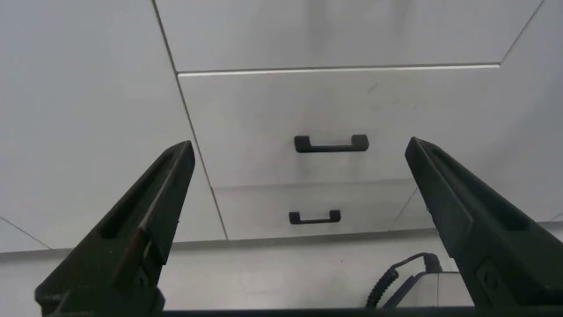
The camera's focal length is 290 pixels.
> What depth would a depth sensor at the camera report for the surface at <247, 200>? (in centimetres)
50.6cm
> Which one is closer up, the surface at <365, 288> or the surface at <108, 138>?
the surface at <108, 138>
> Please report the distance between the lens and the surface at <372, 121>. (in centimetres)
38.2cm
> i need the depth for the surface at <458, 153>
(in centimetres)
45.1cm
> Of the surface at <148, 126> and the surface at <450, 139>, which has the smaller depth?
the surface at <148, 126>
